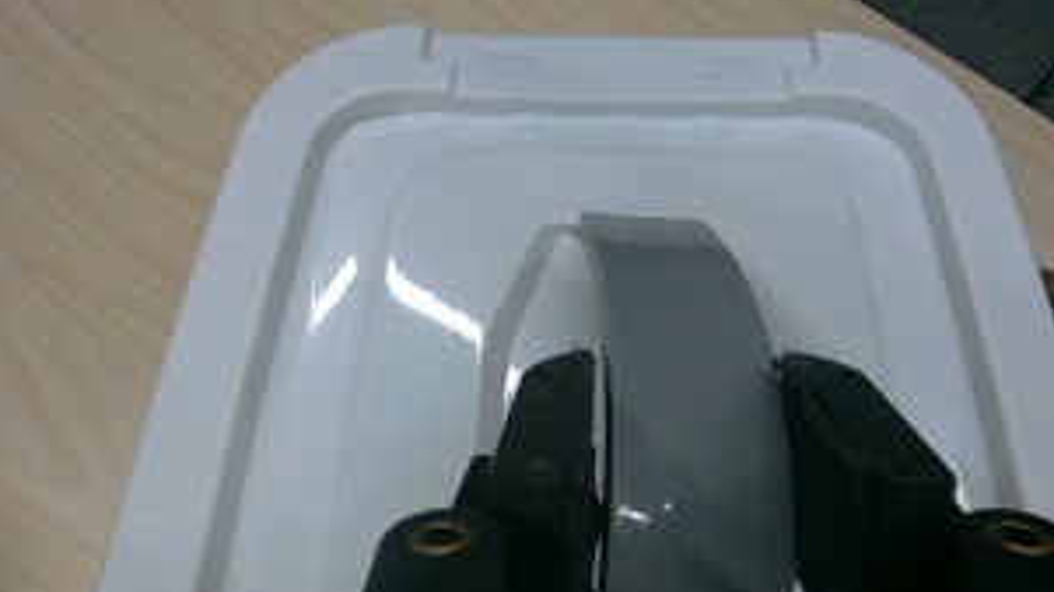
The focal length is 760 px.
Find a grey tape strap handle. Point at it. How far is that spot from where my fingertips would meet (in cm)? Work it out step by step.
Where the fingertips would meet: at (682, 408), depth ≈ 11.2 cm
Grey tape strap handle: at (691, 471), depth ≈ 9.2 cm
Forward = object depth - fingertip depth = 9.2 - 11.2 = -2.0 cm
Right of the fingertips ≈ 0.0 cm
Down from the fingertips ≈ 0.6 cm
Distance = √(forward² + right² + down²) = √((-2.0)² + 0.0² + 0.6²) = 2.1 cm
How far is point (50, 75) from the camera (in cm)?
32.8
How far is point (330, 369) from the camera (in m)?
0.165
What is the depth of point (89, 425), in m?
0.286
